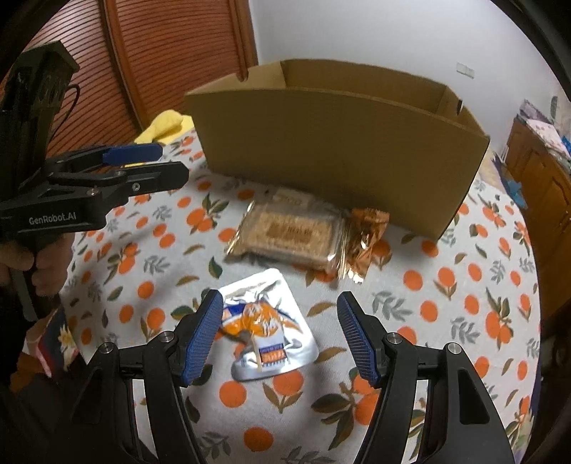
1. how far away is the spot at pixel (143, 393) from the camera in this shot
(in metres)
0.122 m.
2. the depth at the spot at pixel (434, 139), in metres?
0.117 m.
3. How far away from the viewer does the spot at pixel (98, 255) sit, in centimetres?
22.3 cm.
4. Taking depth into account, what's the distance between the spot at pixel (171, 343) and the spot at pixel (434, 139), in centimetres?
19.3 cm.
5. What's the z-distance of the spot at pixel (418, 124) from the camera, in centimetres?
11.7 cm.
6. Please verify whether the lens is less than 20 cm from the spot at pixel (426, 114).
Yes.
